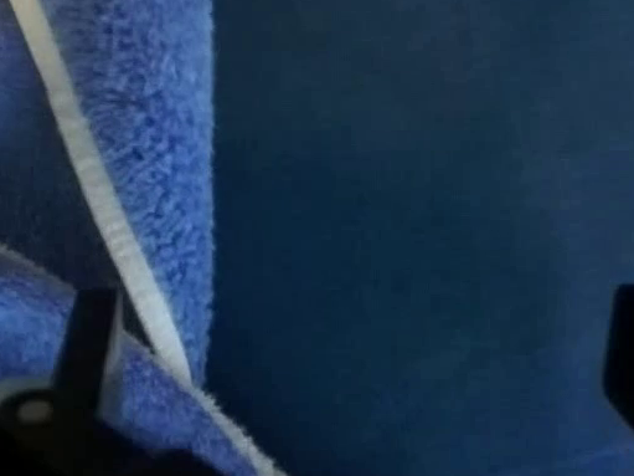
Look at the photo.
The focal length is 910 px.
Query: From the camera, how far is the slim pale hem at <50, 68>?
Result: 181 millimeters
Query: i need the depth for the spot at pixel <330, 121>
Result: 226 millimeters
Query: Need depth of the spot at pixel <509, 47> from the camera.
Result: 221 millimeters
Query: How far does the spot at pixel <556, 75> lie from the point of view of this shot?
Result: 224 millimeters
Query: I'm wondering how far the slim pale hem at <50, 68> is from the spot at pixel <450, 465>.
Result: 153 millimeters
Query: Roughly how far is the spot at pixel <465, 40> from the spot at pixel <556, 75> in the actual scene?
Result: 23 millimeters
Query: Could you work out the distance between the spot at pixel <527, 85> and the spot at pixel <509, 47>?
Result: 10 millimeters
